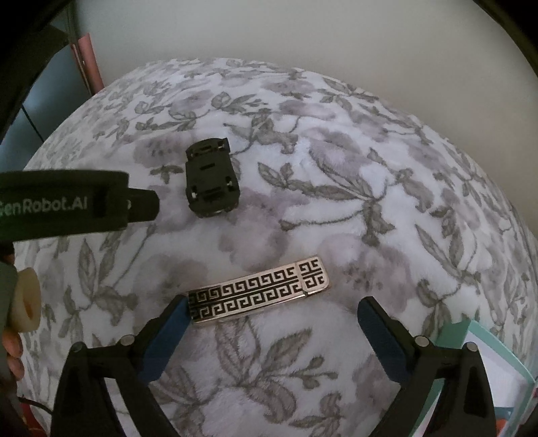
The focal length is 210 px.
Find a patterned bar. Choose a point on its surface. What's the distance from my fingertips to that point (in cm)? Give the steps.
Where the fingertips would meet: pixel (274, 294), depth ≈ 12.9 cm
Patterned bar: pixel (303, 278), depth ≈ 11.0 cm
Ahead = object depth - fingertip depth = 11.0 - 12.9 = -1.9 cm
Right of the fingertips ≈ 1.5 cm
Down from the fingertips ≈ -1.4 cm
Straight-line distance = √(ahead² + right² + down²) = √((-1.9)² + 1.5² + (-1.4)²) = 2.8 cm
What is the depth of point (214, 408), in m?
0.089
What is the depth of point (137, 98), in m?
0.253
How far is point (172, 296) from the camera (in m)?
0.118
